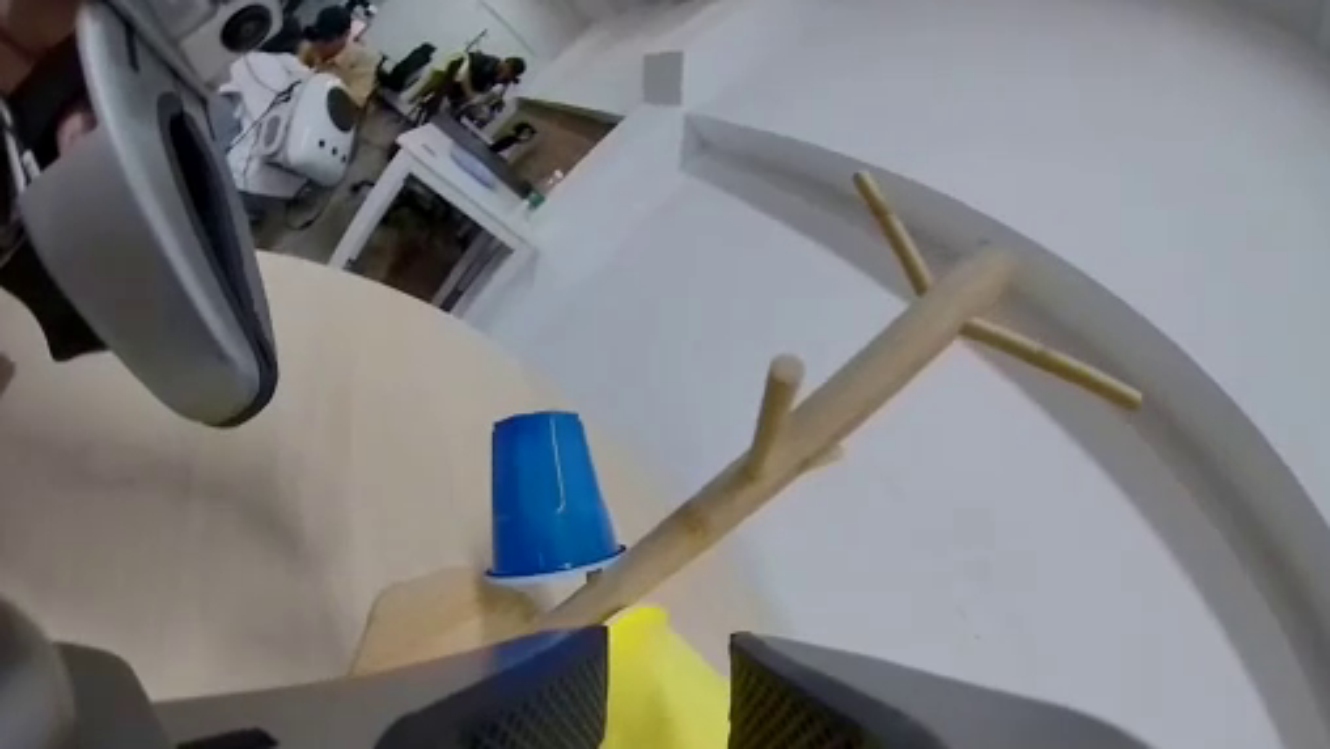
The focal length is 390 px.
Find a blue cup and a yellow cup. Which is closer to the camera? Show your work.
Blue cup: pixel (551, 525), depth ≈ 17.2 cm
Yellow cup: pixel (668, 700), depth ≈ 13.6 cm
Depths: 13.6 < 17.2
Closer: yellow cup
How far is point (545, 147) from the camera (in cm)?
264.5
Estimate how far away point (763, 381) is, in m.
0.849
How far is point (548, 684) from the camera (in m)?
0.074
